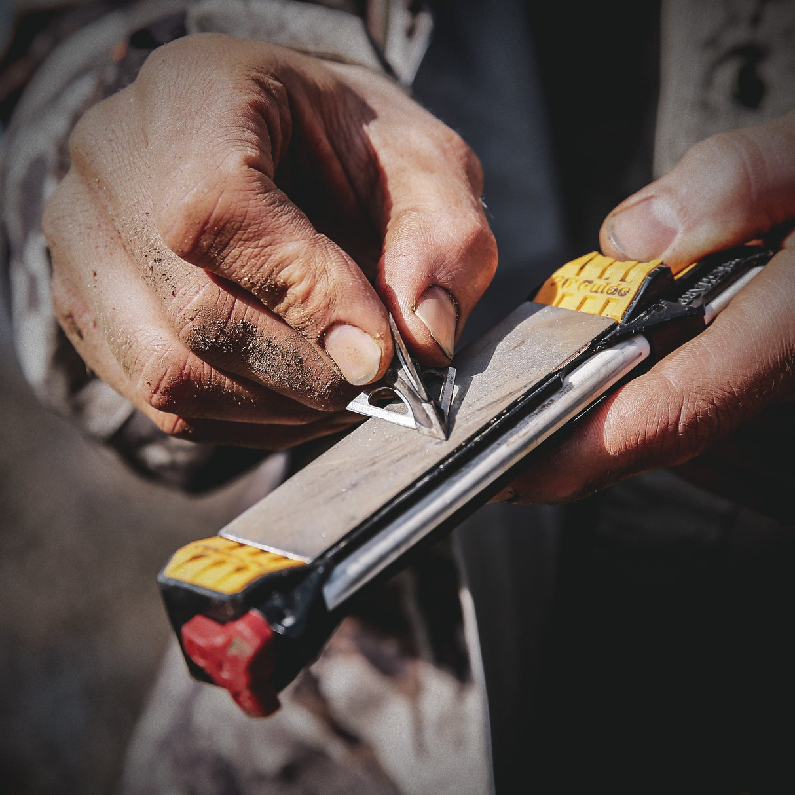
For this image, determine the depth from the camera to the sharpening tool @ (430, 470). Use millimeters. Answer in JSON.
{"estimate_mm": 165}
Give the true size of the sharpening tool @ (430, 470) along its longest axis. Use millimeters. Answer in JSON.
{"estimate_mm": 167}
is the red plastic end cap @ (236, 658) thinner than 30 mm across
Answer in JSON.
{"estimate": true}
